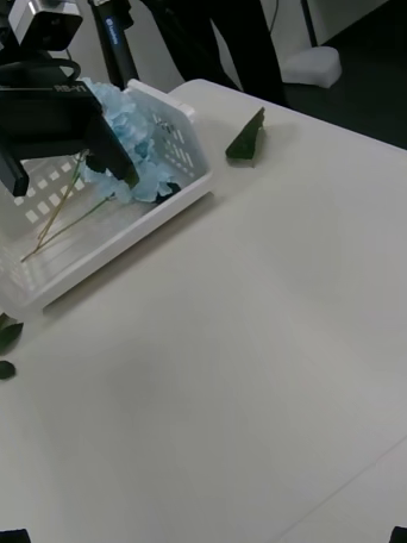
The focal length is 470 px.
Q: What distance is the dark folded leaf located at column 246, row 137 from the camera at?
A: 722 millimetres
Q: Please estimate how far the spot at column 289, row 531 lies from the dark folded leaf located at column 246, row 137.
A: 553 millimetres
Q: Determine the distance from the spot at column 198, row 416 to the spot at column 401, row 435.
A: 181 millimetres
Q: What depth would a depth sensor at the camera report for the spot at column 107, row 450?
A: 454 millimetres
Q: Under 5000 millimetres from the camera, the spot at column 327, row 24? Return a boolean.
A: True
